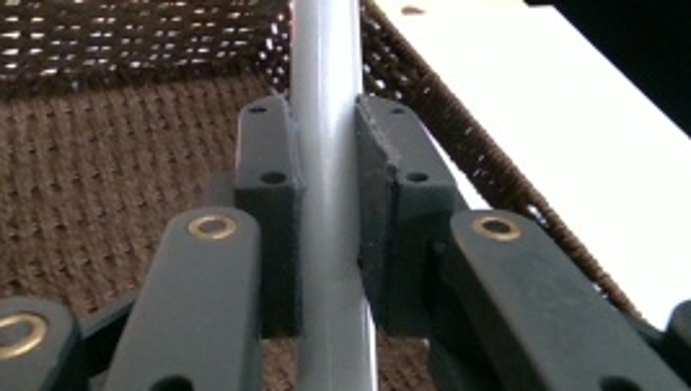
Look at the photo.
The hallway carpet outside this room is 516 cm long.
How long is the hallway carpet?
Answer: The hallway carpet is 516 cm long.
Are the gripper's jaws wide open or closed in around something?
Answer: closed in around something
For this image, is point [63, 141] less than 600 millimetres away from the camera? Answer yes or no.
Answer: Yes
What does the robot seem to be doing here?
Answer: gripping a pole
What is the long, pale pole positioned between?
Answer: Jaws
In this image, which is closer: point [169, 211] or the grey bar near [329, 146]?
Answer: The grey bar near [329, 146]
In the actual world, the grey bar near [329, 146] is how far from point [609, 37], in mm? No need to be exact. Spell it out.
Answer: One thousand five hundred thirty-nine millimetres
What's the distance to point [283, 208] from the camera position, in mm? No need to be exact. Spell it out.
Answer: Eighty-six millimetres
